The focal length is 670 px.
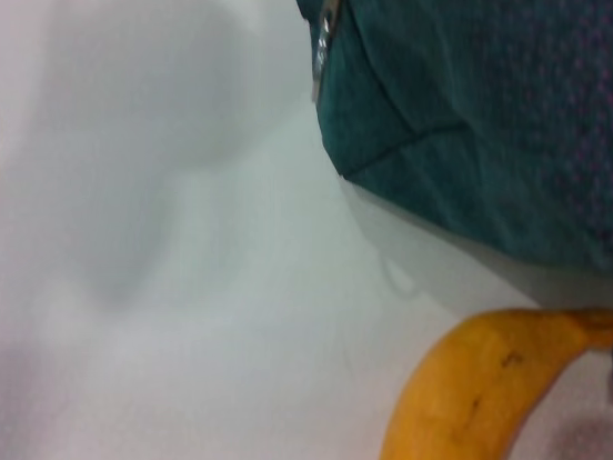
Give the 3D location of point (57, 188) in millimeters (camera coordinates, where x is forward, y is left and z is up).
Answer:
(308, 114, 19)

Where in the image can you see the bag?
(494, 100)

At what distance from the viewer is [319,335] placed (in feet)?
0.87

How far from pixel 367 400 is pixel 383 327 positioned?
2.9 cm

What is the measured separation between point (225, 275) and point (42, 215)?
3.57 inches

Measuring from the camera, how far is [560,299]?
263mm

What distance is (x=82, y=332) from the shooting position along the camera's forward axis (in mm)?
276

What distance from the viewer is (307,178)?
0.30m

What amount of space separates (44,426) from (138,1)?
21.6 centimetres

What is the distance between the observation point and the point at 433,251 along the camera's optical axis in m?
0.28

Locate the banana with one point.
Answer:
[461,412]

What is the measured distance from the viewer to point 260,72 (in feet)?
1.06

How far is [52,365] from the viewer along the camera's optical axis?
0.27 meters

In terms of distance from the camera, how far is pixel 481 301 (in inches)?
10.44

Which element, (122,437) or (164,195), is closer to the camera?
(122,437)

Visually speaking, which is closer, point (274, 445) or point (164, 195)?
point (274, 445)

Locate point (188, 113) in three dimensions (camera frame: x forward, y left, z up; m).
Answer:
(0.318, 0.056, 0.055)

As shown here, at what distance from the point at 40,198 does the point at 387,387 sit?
176 millimetres
